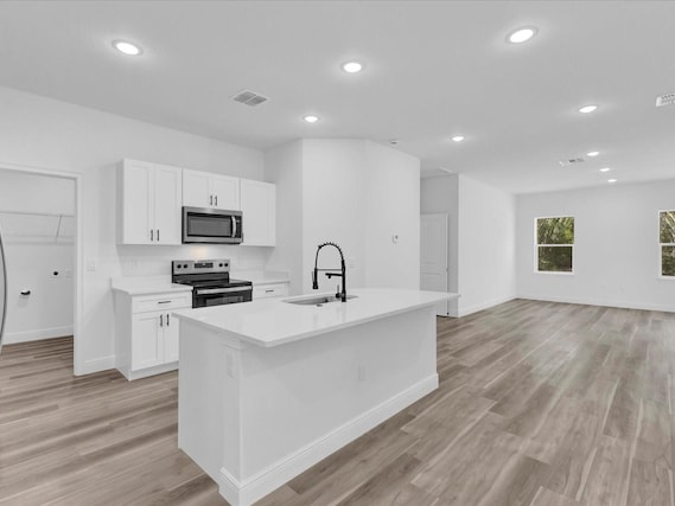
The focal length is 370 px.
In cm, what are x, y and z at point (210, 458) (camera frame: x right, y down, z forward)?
(-73, 117, 208)

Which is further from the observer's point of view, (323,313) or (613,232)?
(613,232)

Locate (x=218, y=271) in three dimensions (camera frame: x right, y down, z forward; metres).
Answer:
(-1.55, 0.25, 4.74)

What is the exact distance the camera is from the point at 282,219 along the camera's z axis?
501 cm

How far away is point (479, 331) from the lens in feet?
19.1

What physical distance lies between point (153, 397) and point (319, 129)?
333 cm

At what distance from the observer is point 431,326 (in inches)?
133

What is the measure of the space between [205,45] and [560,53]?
2.61 m

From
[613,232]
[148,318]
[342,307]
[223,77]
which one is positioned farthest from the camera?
[613,232]

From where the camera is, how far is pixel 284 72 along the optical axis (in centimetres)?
304

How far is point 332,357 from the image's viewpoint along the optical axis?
238 cm

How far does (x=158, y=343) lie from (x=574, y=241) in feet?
30.1

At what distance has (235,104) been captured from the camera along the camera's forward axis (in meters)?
3.68

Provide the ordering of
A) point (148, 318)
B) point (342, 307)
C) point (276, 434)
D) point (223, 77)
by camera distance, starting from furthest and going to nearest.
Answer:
point (148, 318)
point (223, 77)
point (342, 307)
point (276, 434)

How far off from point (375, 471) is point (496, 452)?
847mm

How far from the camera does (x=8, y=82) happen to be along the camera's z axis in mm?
3223

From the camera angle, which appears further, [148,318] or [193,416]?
[148,318]

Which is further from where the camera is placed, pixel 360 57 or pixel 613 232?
pixel 613 232

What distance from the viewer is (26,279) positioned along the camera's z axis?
16.6ft

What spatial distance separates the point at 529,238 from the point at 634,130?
17.4 feet

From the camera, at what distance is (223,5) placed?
2.21 metres

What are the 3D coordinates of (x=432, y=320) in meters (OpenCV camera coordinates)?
(0.87, 0.62, 3.37)

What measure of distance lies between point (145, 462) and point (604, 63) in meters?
4.34
